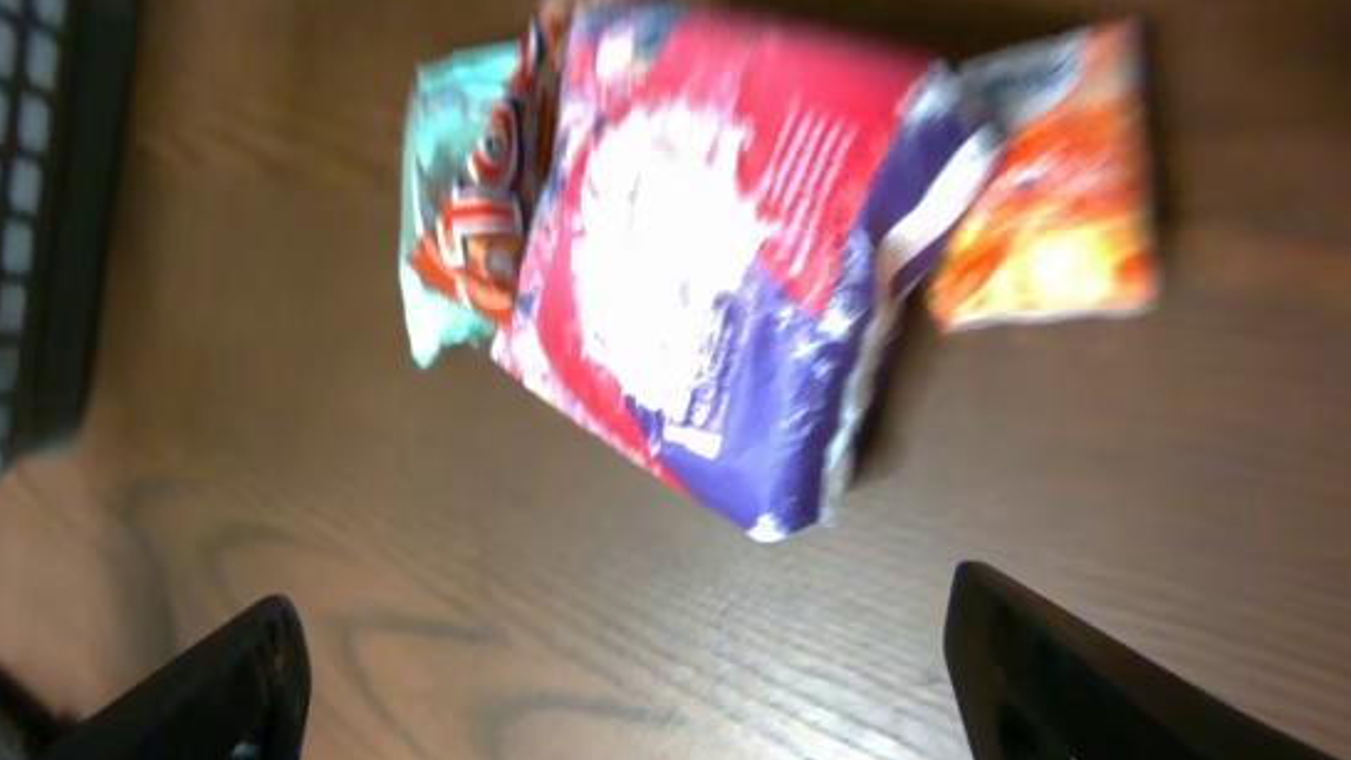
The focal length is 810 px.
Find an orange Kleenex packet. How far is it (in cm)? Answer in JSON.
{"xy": [1047, 258], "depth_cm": 20.0}
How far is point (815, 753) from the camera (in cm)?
26.6
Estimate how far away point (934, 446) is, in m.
0.247
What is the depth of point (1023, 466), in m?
0.234
